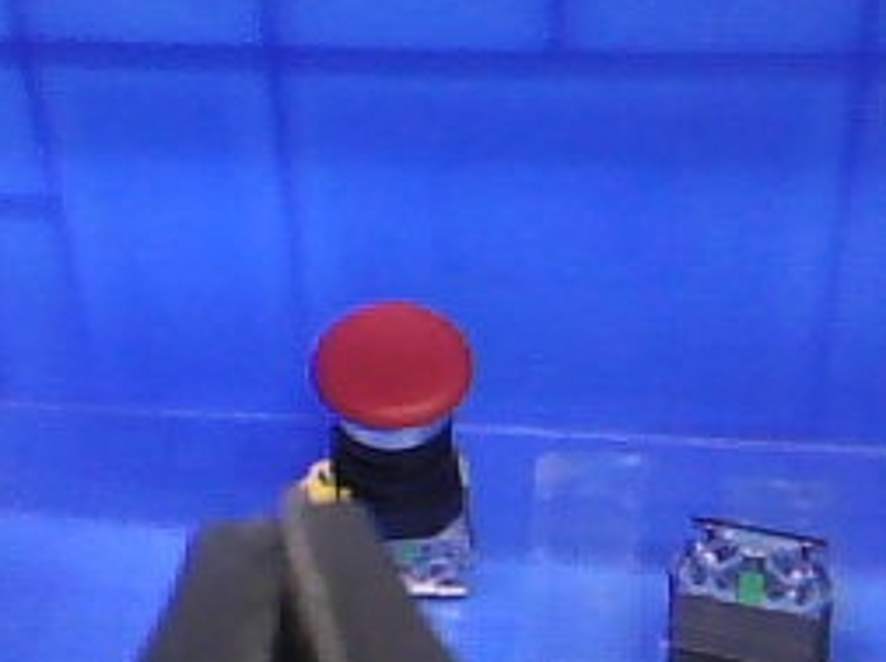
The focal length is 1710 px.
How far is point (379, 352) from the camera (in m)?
0.395
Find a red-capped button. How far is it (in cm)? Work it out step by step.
Pixel: (390, 366)
Edge pixels: (313, 366), (471, 366)
Size in the image = 471 - 313 = 158 px
True size ≈ 3.6 cm
Distance = focal length × true size / size in the image = 1710 × 3.6 / 158 = 39.0 cm
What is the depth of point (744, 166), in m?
0.404
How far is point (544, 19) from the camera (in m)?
0.388
